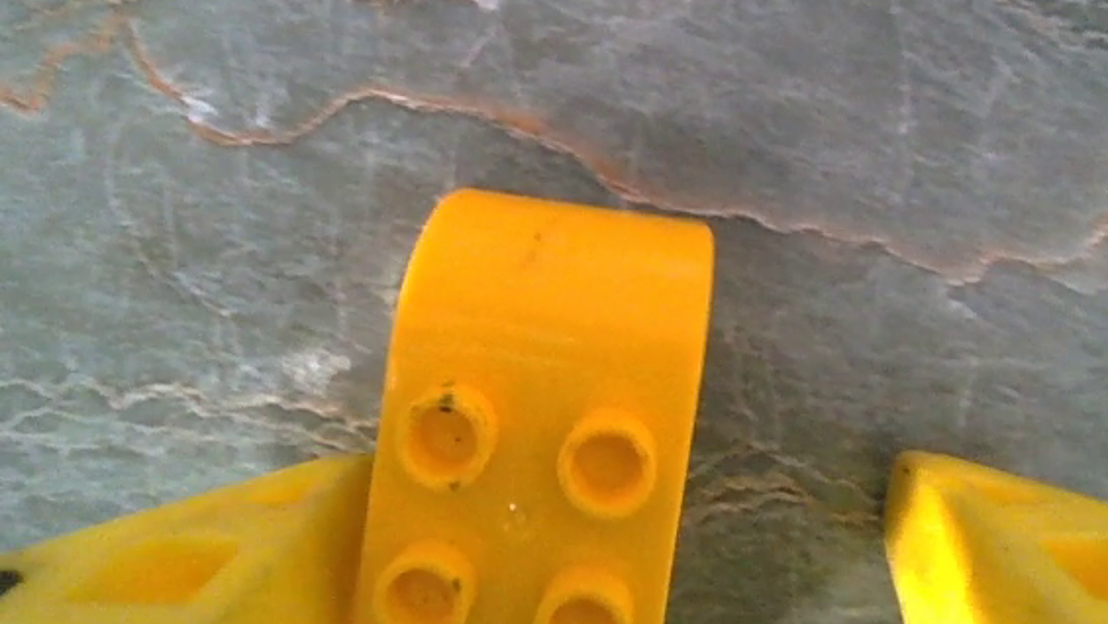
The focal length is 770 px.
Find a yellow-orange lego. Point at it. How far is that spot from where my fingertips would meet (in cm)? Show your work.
Where the fingertips would meet: at (638, 492), depth ≈ 9.3 cm
Yellow-orange lego: at (542, 385), depth ≈ 7.4 cm
Ahead = object depth - fingertip depth = 7.4 - 9.3 = -1.9 cm
Right of the fingertips ≈ -0.9 cm
Down from the fingertips ≈ -1.8 cm
Total distance = sqrt(ahead^2 + right^2 + down^2) = sqrt((-1.9)^2 + (-0.9)^2 + (-1.8)^2) = 2.8 cm
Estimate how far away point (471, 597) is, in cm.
7.5
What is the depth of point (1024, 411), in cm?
9.3
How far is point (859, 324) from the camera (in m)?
0.094
